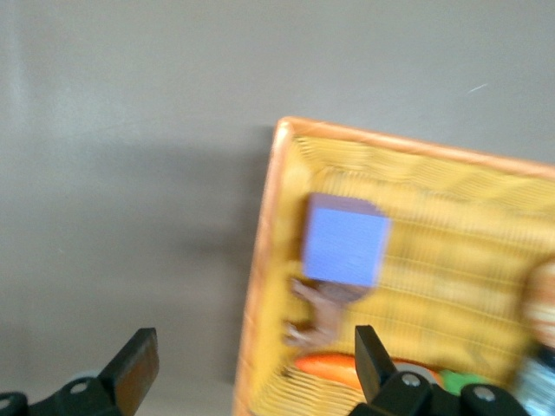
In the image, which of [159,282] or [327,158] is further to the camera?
[159,282]

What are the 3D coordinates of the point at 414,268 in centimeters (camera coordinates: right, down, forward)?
(13.6, 5.9, 33.5)

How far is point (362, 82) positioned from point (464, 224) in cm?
16.9

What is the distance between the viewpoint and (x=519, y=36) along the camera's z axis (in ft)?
0.99

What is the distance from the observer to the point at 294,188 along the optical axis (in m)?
0.29

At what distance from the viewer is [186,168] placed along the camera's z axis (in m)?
0.34

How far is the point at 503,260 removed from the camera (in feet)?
1.08

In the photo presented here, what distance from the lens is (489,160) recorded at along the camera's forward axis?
0.822ft

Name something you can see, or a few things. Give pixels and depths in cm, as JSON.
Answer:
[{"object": "cube", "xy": [346, 238], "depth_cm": 26.7}]

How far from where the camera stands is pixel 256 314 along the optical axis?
284 millimetres

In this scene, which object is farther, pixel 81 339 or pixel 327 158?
pixel 81 339

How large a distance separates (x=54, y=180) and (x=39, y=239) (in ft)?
0.23

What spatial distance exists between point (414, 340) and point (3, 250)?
1.499ft

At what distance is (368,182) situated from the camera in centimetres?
32.3

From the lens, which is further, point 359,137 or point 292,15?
point 292,15

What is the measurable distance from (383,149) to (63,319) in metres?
0.39

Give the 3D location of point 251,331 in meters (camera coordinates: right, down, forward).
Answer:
(-0.024, 0.104, 0.286)

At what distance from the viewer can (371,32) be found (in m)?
0.31
